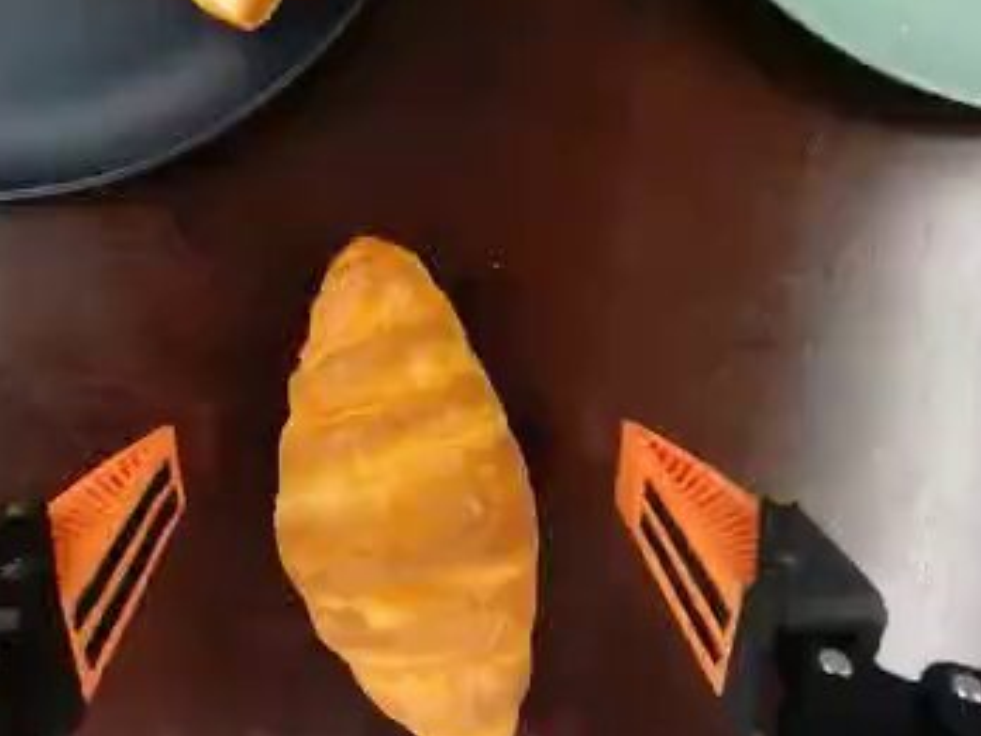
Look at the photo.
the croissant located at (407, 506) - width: 0.064 metres
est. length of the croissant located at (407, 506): 0.121 metres
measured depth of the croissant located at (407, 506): 0.157 metres
